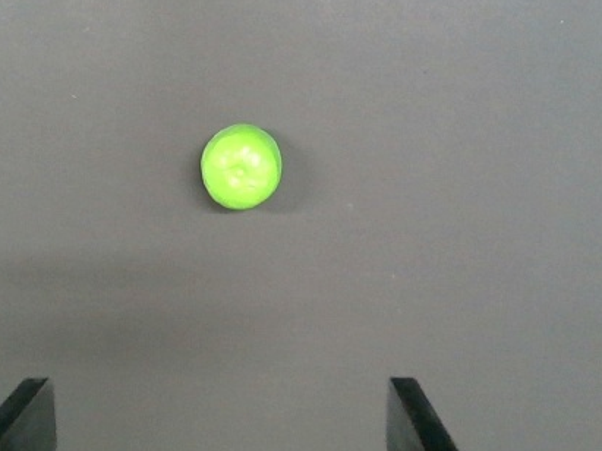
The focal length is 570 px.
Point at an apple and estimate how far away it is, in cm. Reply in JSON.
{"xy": [243, 164], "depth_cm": 49.7}
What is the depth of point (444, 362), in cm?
60.0
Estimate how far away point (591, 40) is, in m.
0.535
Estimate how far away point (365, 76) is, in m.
0.546
